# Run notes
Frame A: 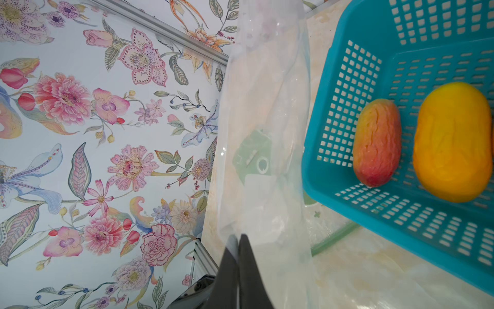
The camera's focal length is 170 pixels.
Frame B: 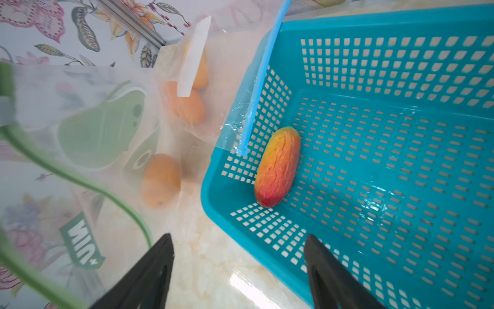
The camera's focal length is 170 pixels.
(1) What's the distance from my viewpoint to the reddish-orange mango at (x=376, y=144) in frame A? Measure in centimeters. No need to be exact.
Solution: 23 centimeters
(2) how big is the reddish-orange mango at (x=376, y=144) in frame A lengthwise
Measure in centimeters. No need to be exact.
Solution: 11 centimeters
